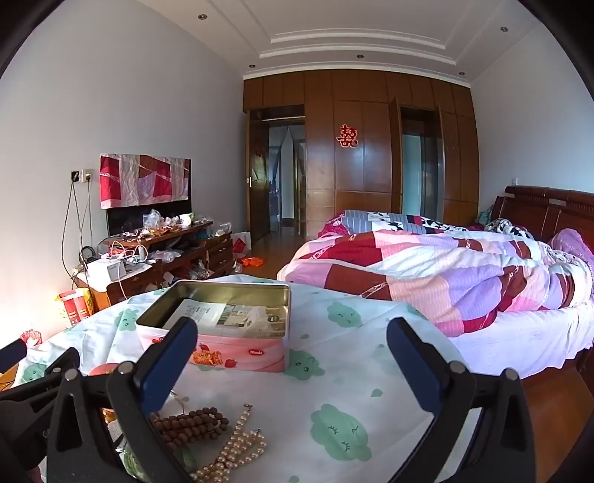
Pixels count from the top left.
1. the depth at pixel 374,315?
0.32 meters.
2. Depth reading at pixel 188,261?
1.60 meters.
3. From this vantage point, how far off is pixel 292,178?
4.13 meters.
